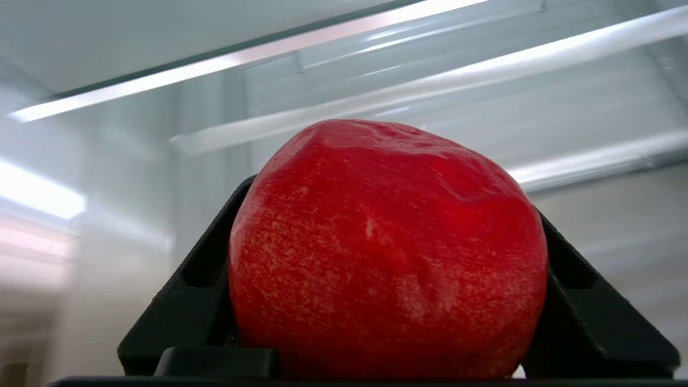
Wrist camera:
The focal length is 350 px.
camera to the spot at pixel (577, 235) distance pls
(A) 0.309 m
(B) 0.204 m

A

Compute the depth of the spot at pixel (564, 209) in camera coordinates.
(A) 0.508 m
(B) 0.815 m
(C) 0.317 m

C

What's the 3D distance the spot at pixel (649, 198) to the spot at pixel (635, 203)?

0.013 m

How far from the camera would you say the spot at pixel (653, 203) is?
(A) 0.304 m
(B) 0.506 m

A

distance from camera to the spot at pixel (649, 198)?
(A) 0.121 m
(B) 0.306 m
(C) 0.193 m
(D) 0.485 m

B

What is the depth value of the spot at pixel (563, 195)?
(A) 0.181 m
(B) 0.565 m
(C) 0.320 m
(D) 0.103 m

C

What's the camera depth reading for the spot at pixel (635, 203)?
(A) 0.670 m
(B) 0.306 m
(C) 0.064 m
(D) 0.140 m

B

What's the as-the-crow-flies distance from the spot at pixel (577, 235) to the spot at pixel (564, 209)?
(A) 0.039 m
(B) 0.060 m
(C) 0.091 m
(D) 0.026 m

D

